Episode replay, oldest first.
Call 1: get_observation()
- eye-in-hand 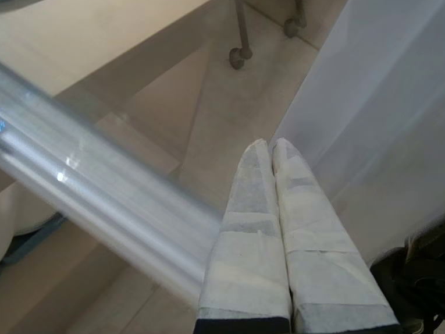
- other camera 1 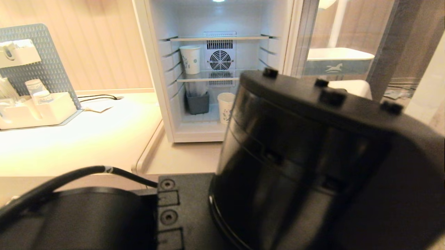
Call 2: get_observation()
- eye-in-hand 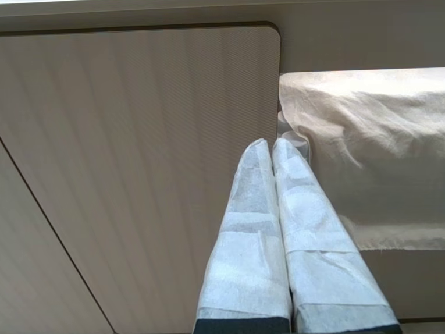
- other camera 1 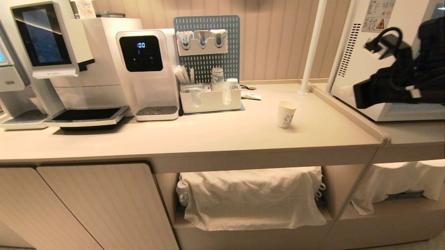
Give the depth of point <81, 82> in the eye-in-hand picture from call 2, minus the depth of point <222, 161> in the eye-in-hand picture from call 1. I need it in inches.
-41.7 inches.
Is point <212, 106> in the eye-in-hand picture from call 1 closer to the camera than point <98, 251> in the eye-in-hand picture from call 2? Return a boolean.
False
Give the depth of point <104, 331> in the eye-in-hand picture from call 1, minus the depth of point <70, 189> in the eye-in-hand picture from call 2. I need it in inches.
17.5 inches.
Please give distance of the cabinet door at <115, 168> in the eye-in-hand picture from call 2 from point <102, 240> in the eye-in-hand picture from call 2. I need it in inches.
8.0 inches.
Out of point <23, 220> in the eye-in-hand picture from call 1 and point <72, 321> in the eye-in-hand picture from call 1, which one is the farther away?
Point <72, 321> in the eye-in-hand picture from call 1.
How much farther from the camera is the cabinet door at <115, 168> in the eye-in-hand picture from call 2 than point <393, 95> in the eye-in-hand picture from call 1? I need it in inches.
17.6 inches.
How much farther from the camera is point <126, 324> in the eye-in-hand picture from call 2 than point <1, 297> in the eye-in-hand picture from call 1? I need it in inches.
10.9 inches.
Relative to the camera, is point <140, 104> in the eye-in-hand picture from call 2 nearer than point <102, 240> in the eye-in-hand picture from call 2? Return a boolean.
True
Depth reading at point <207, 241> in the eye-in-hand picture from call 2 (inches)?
29.2 inches.
